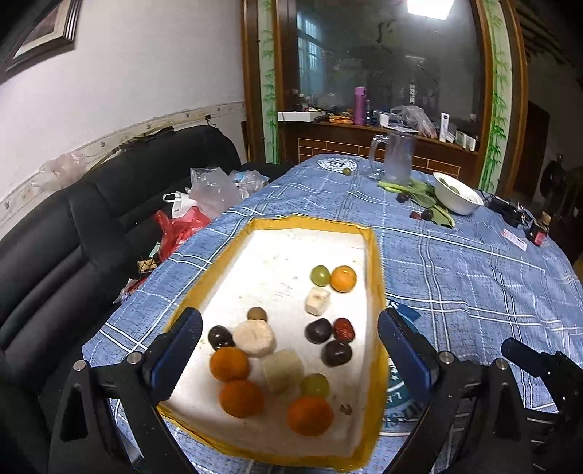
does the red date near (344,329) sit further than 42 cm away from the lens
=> No.
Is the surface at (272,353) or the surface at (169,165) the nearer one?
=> surface at (272,353)
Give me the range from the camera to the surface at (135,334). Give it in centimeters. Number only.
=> 19
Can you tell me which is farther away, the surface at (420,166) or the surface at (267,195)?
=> surface at (420,166)
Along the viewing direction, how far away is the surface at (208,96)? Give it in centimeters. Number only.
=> 120
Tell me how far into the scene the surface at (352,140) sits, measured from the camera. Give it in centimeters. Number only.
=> 112
